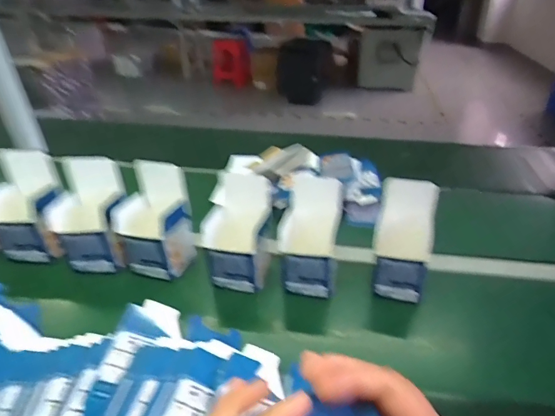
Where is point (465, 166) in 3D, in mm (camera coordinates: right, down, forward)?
(523, -117, 1001)

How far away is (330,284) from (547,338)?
0.456 meters

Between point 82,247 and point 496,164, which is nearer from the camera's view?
point 82,247

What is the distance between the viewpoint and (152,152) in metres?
1.280

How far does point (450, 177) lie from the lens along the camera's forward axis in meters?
1.076

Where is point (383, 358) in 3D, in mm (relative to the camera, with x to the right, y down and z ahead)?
(165, 232, 568)

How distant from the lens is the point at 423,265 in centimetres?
56.1

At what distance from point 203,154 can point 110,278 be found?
0.667m

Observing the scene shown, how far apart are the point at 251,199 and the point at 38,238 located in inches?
15.44

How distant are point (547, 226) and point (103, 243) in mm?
973

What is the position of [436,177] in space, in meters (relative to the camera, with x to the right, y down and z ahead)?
(0.493, -0.093, 1.124)

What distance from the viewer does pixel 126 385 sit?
429 mm

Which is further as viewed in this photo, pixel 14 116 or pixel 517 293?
pixel 14 116

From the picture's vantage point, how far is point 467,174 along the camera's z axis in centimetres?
100.7

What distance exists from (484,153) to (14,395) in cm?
101.3

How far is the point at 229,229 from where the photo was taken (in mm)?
627

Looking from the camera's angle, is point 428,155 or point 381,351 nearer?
point 381,351

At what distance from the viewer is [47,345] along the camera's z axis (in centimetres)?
46.9

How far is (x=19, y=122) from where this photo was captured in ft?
3.473

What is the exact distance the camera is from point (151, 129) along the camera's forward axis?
4.150ft

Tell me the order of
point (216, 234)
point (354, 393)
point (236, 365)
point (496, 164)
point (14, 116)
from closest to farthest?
point (354, 393) → point (236, 365) → point (216, 234) → point (496, 164) → point (14, 116)

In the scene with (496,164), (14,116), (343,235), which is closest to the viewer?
(343,235)

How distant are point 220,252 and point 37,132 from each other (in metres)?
0.768
